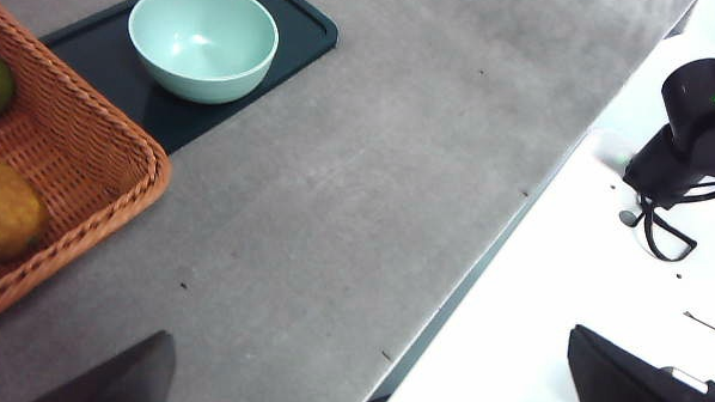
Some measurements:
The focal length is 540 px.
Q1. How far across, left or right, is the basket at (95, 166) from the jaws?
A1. 21.1 cm left.

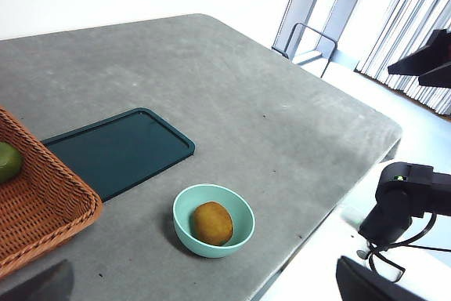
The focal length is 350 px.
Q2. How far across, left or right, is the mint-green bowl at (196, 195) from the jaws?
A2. 1.7 cm left.

